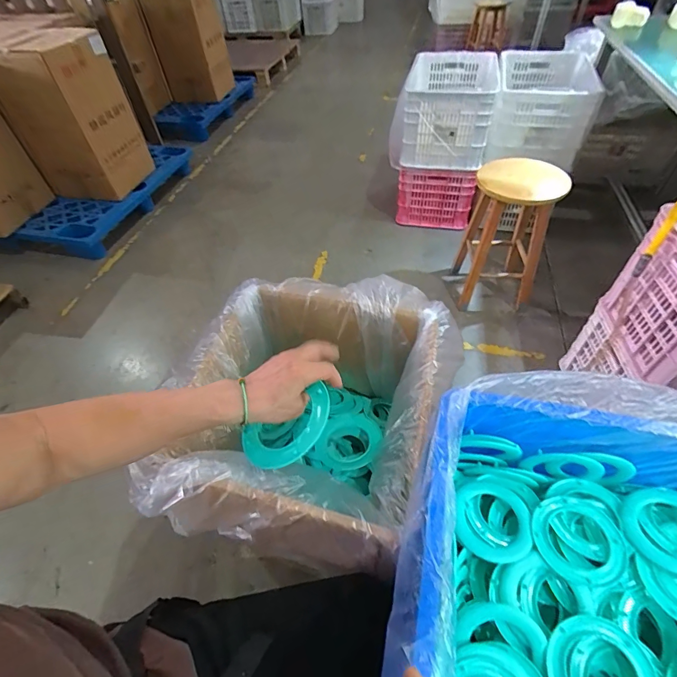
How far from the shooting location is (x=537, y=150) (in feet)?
4.907

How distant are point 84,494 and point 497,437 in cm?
112.1

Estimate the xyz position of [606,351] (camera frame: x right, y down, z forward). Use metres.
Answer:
(0.747, 0.035, 1.055)

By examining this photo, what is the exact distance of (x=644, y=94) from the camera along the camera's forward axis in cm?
161.2

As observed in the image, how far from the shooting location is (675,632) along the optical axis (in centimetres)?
44.3

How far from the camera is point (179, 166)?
7.061ft

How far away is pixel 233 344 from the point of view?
69.7cm

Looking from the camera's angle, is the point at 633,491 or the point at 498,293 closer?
the point at 633,491

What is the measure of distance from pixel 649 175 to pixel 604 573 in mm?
2176

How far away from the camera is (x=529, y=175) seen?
4.069 feet

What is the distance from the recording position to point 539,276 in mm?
1534

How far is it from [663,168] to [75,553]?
9.154ft

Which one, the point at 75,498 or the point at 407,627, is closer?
the point at 407,627

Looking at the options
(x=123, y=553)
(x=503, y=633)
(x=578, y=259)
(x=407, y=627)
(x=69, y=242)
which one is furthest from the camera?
(x=578, y=259)

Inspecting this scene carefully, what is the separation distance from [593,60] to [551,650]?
2.066 meters

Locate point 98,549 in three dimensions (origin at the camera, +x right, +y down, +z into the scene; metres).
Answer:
(-0.644, 0.565, 1.016)

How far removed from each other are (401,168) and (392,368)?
4.046 ft

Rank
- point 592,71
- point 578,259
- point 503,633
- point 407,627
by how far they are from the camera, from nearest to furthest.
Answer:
point 407,627, point 503,633, point 592,71, point 578,259

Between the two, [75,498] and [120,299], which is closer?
[75,498]

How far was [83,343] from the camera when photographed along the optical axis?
1534 mm

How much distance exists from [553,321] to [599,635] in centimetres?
118.0

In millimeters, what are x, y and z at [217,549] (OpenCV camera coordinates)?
(-333, 580, 1042)

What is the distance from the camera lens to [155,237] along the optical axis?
73.49 inches
